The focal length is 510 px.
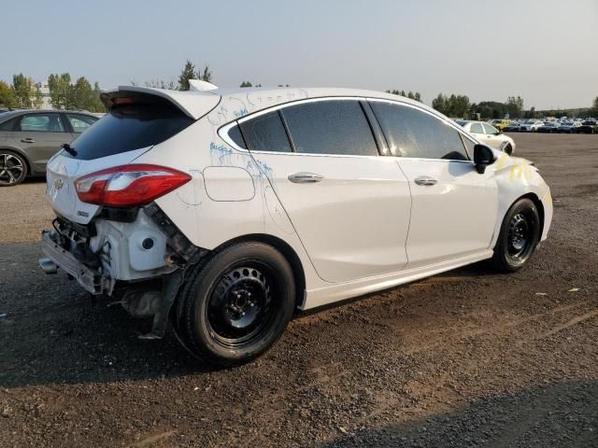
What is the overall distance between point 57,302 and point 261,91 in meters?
2.45

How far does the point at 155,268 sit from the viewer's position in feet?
9.72

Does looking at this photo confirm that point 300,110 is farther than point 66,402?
Yes

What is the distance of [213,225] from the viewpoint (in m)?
2.99

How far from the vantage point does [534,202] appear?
530cm

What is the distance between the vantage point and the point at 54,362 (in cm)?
330

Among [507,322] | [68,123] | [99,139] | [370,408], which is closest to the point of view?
[370,408]

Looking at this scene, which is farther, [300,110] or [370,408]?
[300,110]

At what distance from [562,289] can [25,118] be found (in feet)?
34.3

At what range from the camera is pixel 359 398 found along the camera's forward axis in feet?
9.77

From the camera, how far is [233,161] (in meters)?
3.14

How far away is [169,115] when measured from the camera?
3.21 meters

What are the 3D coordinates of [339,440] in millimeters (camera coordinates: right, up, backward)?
(208, -1108, -2598)

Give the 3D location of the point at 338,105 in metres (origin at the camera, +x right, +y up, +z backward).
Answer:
(0.30, 0.90, -3.82)

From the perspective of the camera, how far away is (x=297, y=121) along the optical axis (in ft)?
11.6

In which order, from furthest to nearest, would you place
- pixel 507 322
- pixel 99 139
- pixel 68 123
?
1. pixel 68 123
2. pixel 507 322
3. pixel 99 139

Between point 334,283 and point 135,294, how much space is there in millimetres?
1379

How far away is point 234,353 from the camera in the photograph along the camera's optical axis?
128 inches

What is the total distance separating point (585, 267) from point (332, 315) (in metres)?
3.11

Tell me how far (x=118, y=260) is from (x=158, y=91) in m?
1.13

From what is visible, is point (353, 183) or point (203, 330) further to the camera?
point (353, 183)

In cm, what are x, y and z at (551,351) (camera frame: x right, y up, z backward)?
(177, -89, -355)

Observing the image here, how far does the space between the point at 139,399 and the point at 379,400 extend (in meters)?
1.39
